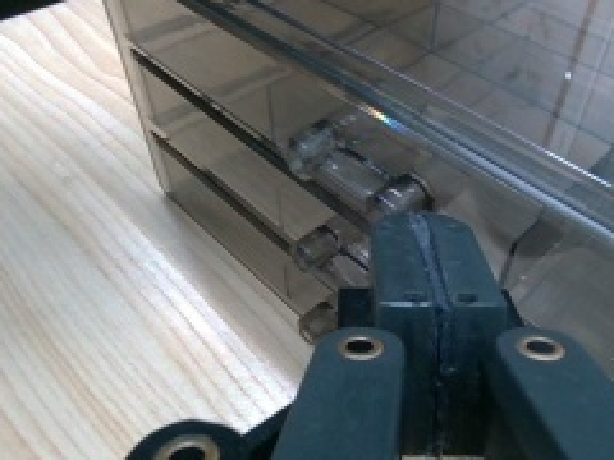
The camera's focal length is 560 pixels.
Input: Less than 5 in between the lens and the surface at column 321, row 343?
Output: yes
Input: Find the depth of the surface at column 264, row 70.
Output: Close to 134 mm.
